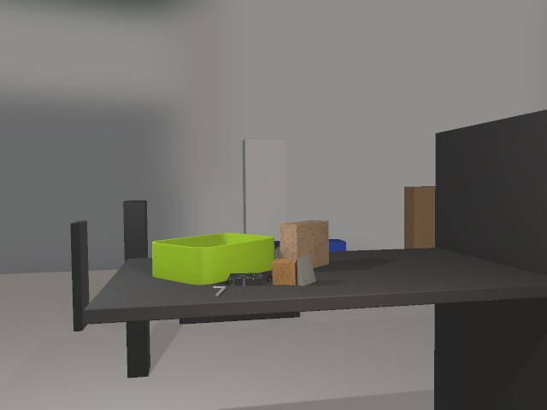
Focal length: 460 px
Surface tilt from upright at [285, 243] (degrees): 0
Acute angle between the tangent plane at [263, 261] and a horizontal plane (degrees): 90
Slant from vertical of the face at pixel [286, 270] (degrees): 0
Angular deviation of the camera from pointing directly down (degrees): 87
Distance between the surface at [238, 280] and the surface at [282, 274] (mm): 103
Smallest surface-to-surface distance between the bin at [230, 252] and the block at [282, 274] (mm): 96
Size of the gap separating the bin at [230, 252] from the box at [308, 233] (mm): 25
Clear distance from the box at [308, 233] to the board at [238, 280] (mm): 124
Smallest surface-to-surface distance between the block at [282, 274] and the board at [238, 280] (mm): 25
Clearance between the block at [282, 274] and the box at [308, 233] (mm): 100
